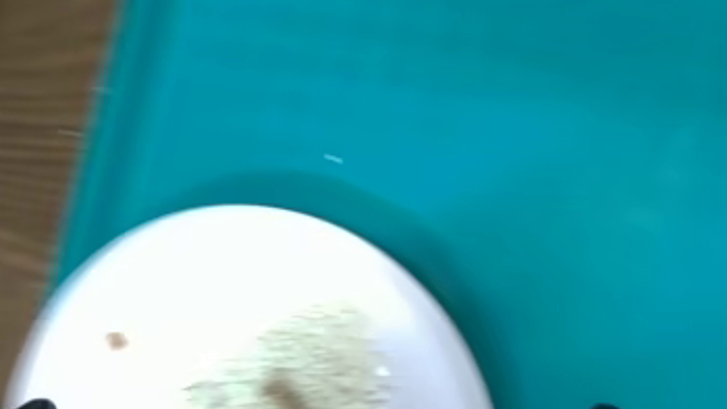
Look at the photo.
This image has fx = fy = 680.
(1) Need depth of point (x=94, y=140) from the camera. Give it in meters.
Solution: 0.27 m
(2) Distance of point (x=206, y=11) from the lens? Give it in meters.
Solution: 0.29 m
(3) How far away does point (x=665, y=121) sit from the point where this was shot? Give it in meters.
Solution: 0.25 m
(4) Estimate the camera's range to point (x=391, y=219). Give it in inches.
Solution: 10 in
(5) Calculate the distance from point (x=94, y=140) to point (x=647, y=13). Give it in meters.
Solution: 0.22 m
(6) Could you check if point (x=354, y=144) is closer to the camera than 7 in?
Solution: No
